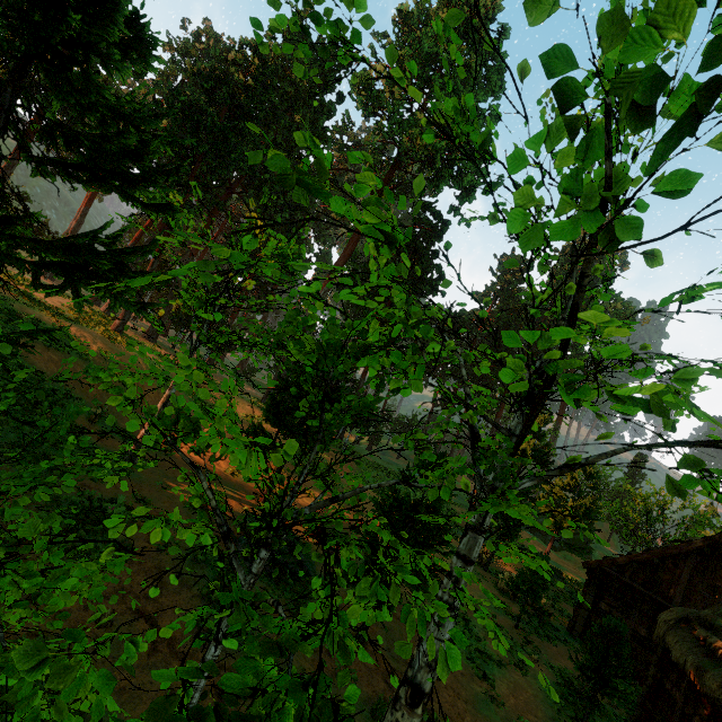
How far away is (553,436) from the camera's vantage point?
210 feet

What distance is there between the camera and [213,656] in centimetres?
468

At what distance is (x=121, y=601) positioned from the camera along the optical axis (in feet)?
26.6

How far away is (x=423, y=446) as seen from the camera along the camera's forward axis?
4.68 meters

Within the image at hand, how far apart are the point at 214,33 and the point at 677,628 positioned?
2583 inches

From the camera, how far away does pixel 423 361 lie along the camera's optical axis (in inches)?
235

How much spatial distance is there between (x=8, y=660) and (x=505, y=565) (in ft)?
95.0

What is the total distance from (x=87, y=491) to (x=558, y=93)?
14.0 m

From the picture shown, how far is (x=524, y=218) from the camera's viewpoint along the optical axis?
4.20 m

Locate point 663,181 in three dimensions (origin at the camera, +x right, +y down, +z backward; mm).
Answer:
(2609, -1550, -3109)

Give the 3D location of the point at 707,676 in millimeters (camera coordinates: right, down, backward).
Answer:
(9459, 8598, -9844)

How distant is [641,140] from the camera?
809 centimetres

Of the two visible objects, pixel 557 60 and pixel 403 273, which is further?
pixel 403 273

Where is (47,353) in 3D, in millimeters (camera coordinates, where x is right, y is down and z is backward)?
(-13983, -328, -16125)

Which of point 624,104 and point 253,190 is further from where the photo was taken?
point 253,190

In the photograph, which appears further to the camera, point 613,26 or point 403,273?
point 403,273

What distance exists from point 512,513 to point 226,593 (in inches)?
126

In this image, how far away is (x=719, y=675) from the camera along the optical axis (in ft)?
31.7

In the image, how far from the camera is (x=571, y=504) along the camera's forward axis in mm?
25641

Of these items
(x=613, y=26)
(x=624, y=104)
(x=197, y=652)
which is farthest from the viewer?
(x=197, y=652)

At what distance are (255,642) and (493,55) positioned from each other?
49936 millimetres

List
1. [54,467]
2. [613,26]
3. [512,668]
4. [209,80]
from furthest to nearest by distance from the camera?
[209,80] → [512,668] → [54,467] → [613,26]

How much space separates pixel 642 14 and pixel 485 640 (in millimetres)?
18389
